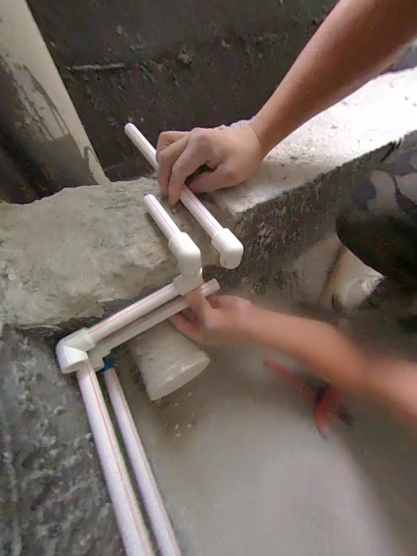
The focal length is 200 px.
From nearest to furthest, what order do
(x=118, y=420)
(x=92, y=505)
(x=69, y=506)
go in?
(x=69, y=506), (x=92, y=505), (x=118, y=420)

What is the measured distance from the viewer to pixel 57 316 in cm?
24.0

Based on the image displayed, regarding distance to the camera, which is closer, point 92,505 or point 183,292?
point 92,505

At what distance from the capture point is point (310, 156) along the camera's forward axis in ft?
1.12

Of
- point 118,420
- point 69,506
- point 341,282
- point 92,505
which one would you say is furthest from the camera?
point 341,282

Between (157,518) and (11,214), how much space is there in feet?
1.43

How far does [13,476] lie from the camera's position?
135 mm

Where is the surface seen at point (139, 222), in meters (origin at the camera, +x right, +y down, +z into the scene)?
(-0.100, -0.080, 0.296)

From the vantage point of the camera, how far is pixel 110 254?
0.887 feet

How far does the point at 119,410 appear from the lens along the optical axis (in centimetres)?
31.7

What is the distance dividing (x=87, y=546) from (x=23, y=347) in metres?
0.18

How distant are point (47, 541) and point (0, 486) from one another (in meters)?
0.06

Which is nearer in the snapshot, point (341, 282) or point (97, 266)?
point (97, 266)

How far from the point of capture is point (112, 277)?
0.864 feet

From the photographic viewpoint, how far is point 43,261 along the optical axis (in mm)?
250

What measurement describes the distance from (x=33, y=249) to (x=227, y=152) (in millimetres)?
271

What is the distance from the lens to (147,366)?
0.32m

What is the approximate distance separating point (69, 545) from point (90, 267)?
9.52 inches

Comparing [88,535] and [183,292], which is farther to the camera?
[183,292]

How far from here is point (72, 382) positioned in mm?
253

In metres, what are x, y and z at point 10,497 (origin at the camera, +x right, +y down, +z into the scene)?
(-0.122, 0.135, 0.126)

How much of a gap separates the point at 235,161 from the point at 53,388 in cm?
33.8

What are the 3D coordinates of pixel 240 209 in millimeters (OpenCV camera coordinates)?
(43, -93, 276)
